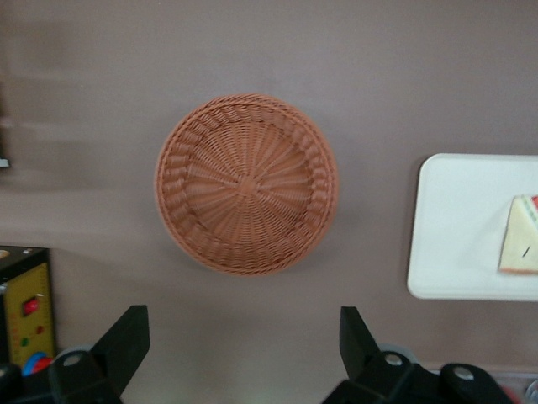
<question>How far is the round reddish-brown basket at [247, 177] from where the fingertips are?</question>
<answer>41 cm</answer>
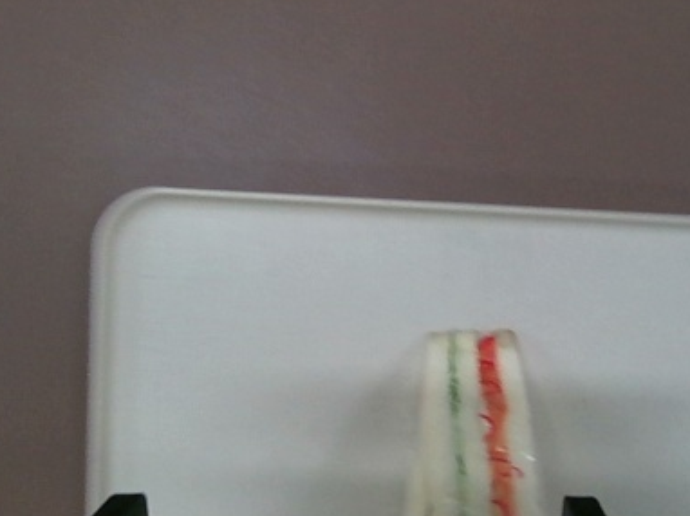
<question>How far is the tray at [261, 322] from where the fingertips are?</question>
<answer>23 cm</answer>
